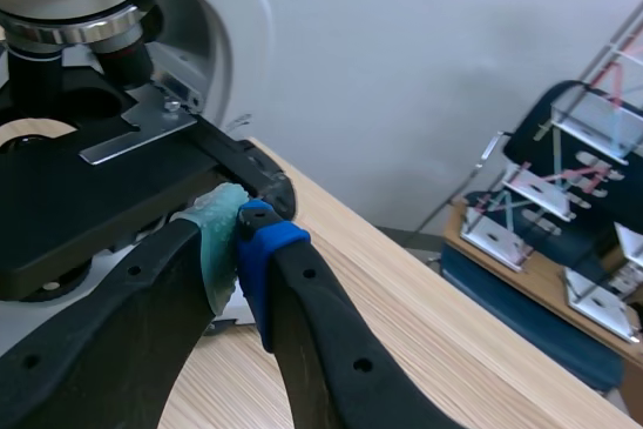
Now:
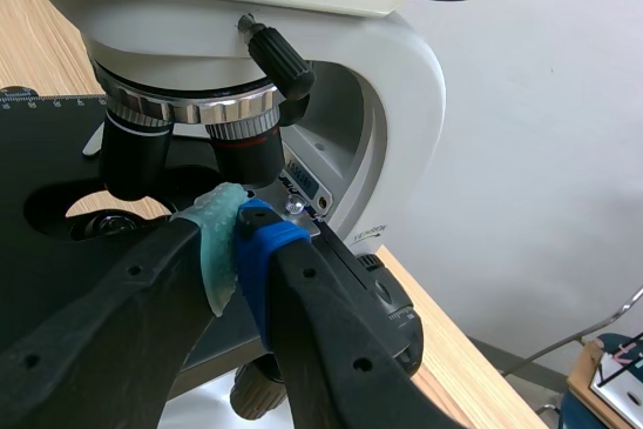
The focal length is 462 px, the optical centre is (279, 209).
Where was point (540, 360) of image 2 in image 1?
[424, 229]
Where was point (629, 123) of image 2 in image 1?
[459, 8]
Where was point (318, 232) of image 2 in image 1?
[197, 122]
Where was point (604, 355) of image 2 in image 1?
[469, 209]
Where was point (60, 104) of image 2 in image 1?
out of view
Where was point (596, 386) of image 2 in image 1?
[464, 234]
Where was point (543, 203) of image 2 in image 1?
[404, 92]
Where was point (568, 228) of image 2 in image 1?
[428, 110]
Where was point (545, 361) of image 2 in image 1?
[427, 228]
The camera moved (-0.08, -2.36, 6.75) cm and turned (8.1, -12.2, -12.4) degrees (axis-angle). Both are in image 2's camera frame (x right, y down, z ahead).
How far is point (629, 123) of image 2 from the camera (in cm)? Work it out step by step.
Match in image 1: (459, 8)
Lens distortion: too large to triangulate
Depth: about 94.7 cm
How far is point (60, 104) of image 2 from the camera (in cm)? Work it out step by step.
Match in image 1: out of view, so can't triangulate
Depth: about 19.7 cm
